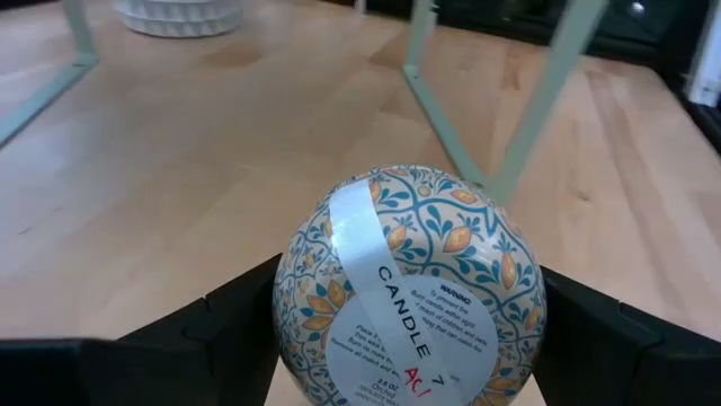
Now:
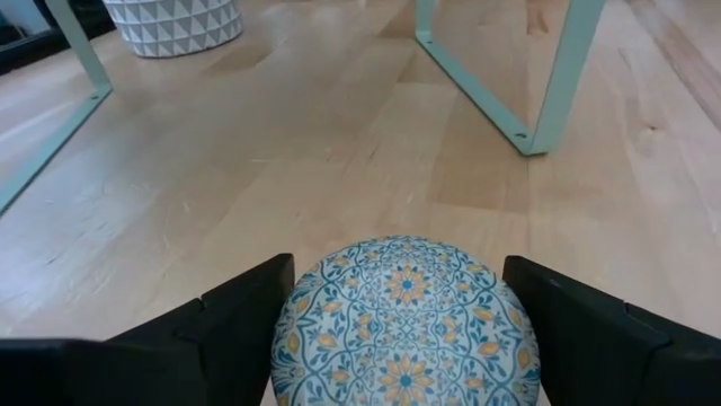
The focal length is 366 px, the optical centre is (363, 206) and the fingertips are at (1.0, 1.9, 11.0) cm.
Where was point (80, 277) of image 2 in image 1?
[52, 253]
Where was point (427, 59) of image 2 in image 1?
[409, 93]
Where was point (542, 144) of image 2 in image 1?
[494, 197]
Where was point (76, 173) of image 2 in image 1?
[52, 144]
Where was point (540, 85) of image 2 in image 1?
[502, 141]
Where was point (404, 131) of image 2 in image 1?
[379, 162]
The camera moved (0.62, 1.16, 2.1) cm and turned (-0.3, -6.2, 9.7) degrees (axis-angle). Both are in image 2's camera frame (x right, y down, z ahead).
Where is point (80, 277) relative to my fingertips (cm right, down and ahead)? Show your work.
Match in image 1: (52, 253)
Lens distortion: small
With the camera's turn undone = (52, 253) rotated by (0.3, 6.2, -9.7) degrees = (126, 292)
Disparity in x = 126 - 80 = 46 px
Pixels from centre = 126 - 363 = -237 px
Depth = (focal length * move right - pixels from centre * move ahead) / disparity = (366 * 0.62 - (-237) * 2.1) / 46 = (226.92 - (-497.7)) / 46 = 724.62 / 46 = 15.8 cm
Right of the camera ~ -12.4 cm
Down from the camera ~ 3.1 cm
Offset = (right, down, depth) - fingertips = (-12.4, 3.1, 15.8) - (1.0, 1.9, 11.0) = (-13.4, 1.2, 4.8) cm
Between the fingers? no
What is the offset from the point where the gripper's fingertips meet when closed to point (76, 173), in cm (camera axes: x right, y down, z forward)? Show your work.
Match in image 1: (52, 144)
Lens distortion: small
With the camera's turn undone = (52, 144) rotated by (0.3, 6.2, -9.7) degrees = (109, 193)
Disparity in x = 109 - 76 = 33 px
Pixels from centre = 109 - 363 = -254 px
Depth = (focal length * move right - pixels from centre * move ahead) / disparity = (366 * 0.62 - (-254) * 2.1) / 33 = (226.92 - (-533.4)) / 33 = 760.32 / 33 = 23.0 cm
Right of the camera ~ -18.3 cm
Down from the camera ~ -2.2 cm
Offset = (right, down, depth) - fingertips = (-18.3, -2.2, 23.0) - (1.0, 1.9, 11.0) = (-19.3, -4.1, 12.0) cm
Between the fingers? no
